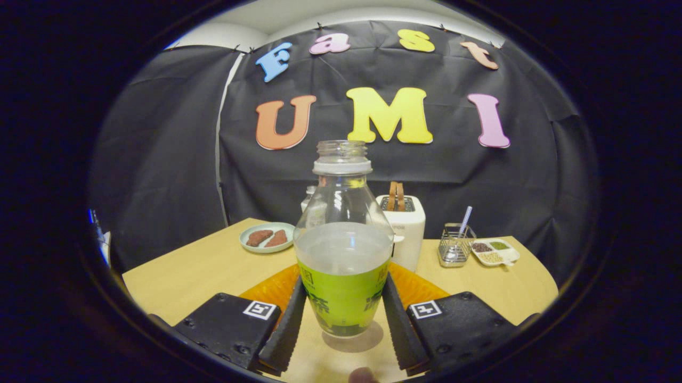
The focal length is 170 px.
the orange round coaster at (268, 290) or the white toaster at (407, 228) in front: the orange round coaster
camera range to the point at (308, 289): 103 millimetres
the point at (474, 127) camera distance: 468 millimetres
distance camera to the point at (242, 157): 711 millimetres
the point at (378, 287) z-depth: 102 millimetres
lens-to-point at (396, 269) distance: 125 millimetres
